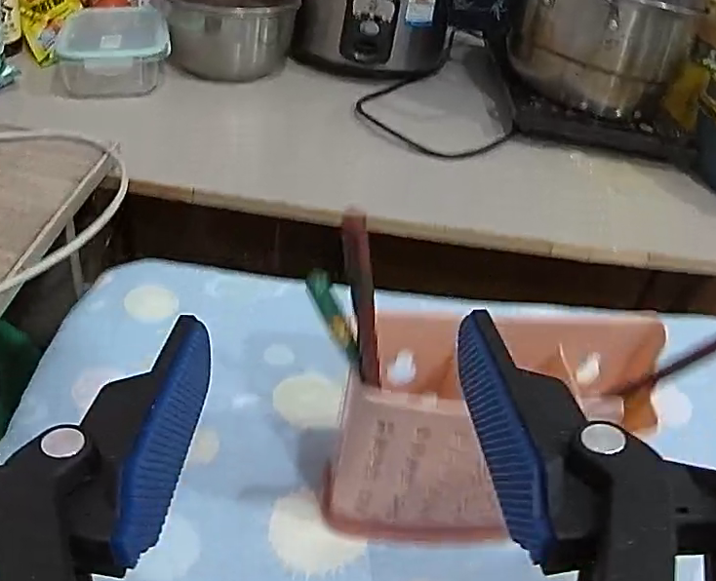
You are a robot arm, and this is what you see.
- Less than 280 mm between the lens and the surface at (219, 310)? Yes or no?
- No
- which one closer to camera, the pink plastic utensil holder at pixel (417, 451) or the counter at pixel (329, 139)? Tell me briefly.
- It looks like the pink plastic utensil holder is nearer.
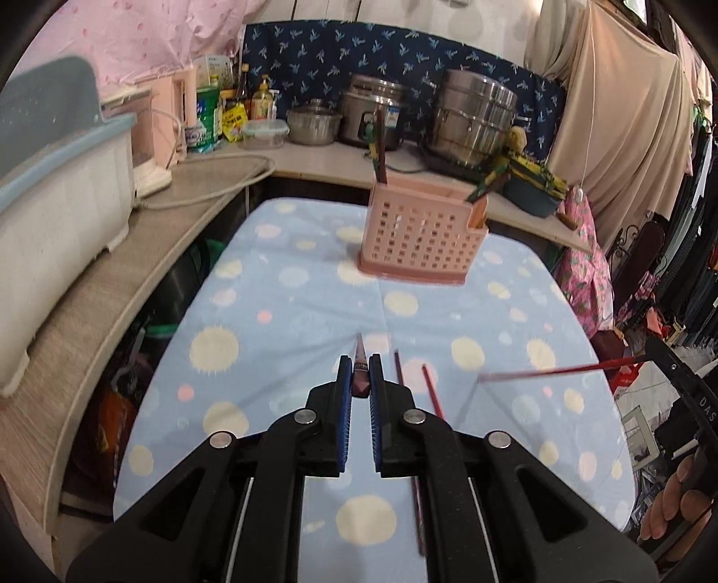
- Less than 100 mm between the lens and the dotted blue tablecloth at pixel (278, 323)? Yes or no?
- No
- which one closer to camera, the surface at (265, 500) or the surface at (463, 267)? Tell me briefly.
- It looks like the surface at (265, 500) is nearer.
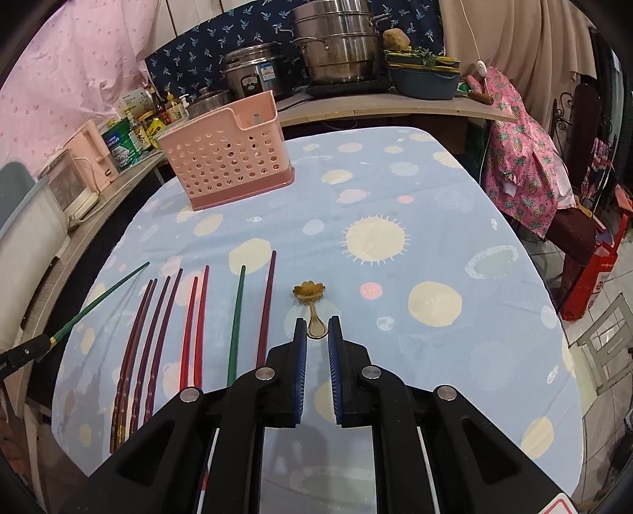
- Less than 300 mm between the lens and the surface at (175, 390)? Yes or no?
- Yes
- which one closer to camera, the small gold spoon at pixel (311, 300) or the surface at (218, 130)? Tell me briefly.
- It looks like the small gold spoon at pixel (311, 300) is nearer.
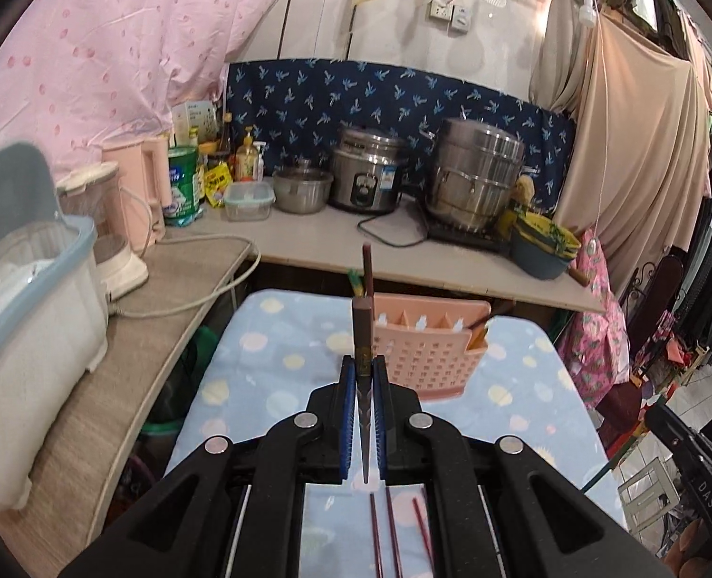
- Less than 620 mm between the lens and the blue spotted tablecloth at pixel (277, 359)? Yes or no?
- Yes
- which one closer to camera, the surface at (303, 469) or the surface at (340, 524)? Tell me briefly.
- It looks like the surface at (303, 469) is nearer.
